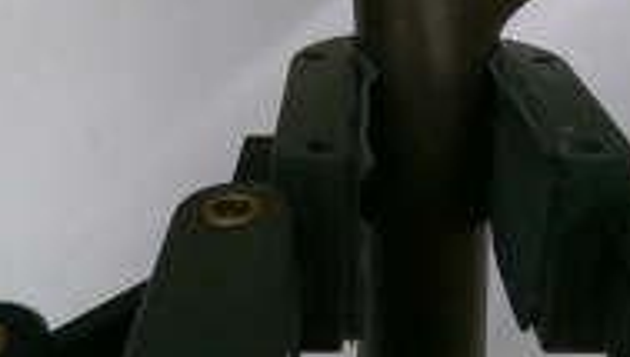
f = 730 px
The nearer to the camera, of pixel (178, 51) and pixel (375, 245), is pixel (375, 245).
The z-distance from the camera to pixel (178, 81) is 20 cm.
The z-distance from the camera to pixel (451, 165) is 10 cm.
